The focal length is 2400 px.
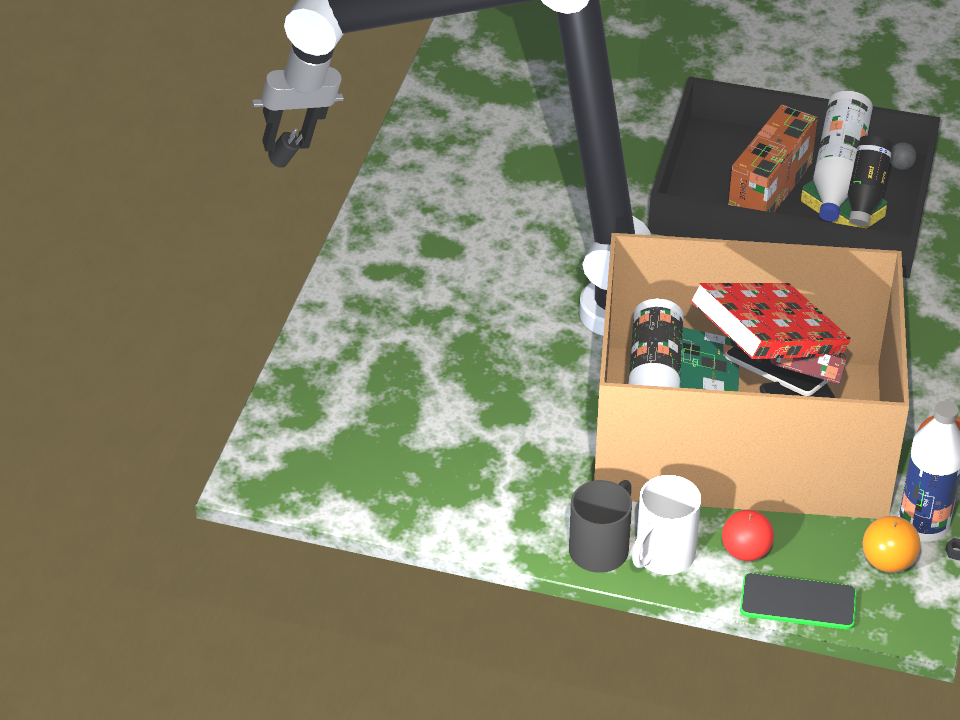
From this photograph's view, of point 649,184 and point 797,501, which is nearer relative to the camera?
point 797,501

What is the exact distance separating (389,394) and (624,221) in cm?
41.4

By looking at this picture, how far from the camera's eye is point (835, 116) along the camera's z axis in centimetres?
367.9

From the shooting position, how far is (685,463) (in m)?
3.21

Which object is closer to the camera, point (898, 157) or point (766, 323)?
point (766, 323)

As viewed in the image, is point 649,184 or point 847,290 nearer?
point 847,290

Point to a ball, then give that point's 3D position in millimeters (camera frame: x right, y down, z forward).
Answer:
(903, 156), at (660, -317, 3738)

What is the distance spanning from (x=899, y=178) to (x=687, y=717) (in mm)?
908

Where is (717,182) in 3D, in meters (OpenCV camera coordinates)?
(0.371, -0.277, 3.745)

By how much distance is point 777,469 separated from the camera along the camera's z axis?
3.20 meters

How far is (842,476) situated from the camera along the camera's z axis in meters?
3.20

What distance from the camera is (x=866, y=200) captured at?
3583mm

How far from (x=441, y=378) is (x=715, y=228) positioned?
50.3 cm

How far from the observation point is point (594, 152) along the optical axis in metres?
3.30

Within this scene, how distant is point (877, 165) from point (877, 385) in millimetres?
366

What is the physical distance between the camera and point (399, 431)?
336.6cm

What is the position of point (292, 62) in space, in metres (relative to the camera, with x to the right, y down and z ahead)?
(-0.263, -0.417, 3.365)

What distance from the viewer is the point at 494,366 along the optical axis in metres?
3.46
